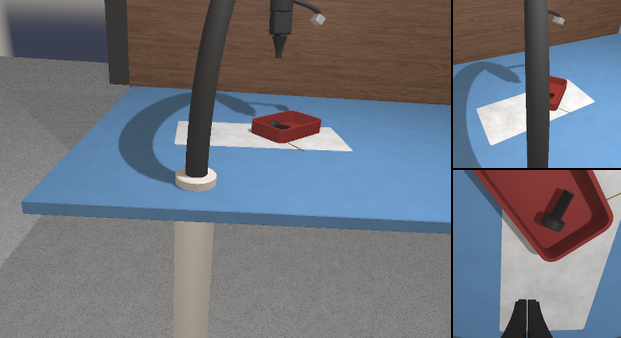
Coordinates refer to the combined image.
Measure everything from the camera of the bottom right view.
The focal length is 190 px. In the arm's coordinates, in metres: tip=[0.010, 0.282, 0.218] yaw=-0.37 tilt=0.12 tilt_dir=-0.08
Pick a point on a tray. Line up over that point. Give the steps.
Tray: at (542, 197)
Going straight down, the gripper lands at: (514, 221)
Offset right in the picture ≈ 0.048 m
Offset up in the picture ≈ 0.024 m
Picture right, in the arm's axes = (cos(yaw), sin(yaw)) = (cos(-0.37), sin(-0.37)) = (0.932, -0.362)
Picture up, in the arm's axes = (-sin(yaw), cos(yaw)) = (0.362, 0.932)
Move = offset right · picture right + offset up · picture up = 0.048 · (0.932, -0.362) + 0.024 · (0.362, 0.932) = (0.053, 0.005) m
Target = tip + move = (0.010, 0.282) + (0.053, 0.005) = (0.063, 0.287) m
Length of the move = √(0.053² + 0.005²) = 0.053 m
Lined up already (within 0.02 m)? 0.053 ≥ 0.02, so no
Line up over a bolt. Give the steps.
Bolt: at (557, 212)
Going straight down, the gripper lands at: (514, 221)
Offset right in the picture ≈ 0.068 m
Offset up in the picture ≈ 0.007 m
Picture right, in the arm's axes = (cos(yaw), sin(yaw)) = (cos(-0.37), sin(-0.37)) = (0.932, -0.362)
Picture up, in the arm's axes = (-sin(yaw), cos(yaw)) = (0.362, 0.932)
Move = offset right · picture right + offset up · picture up = 0.068 · (0.932, -0.362) + 0.007 · (0.362, 0.932) = (0.066, -0.018) m
Target = tip + move = (0.010, 0.282) + (0.066, -0.018) = (0.076, 0.264) m
Length of the move = √(0.066² + (-0.018)²) = 0.068 m
Lined up already (within 0.02 m)? 0.068 ≥ 0.02, so no
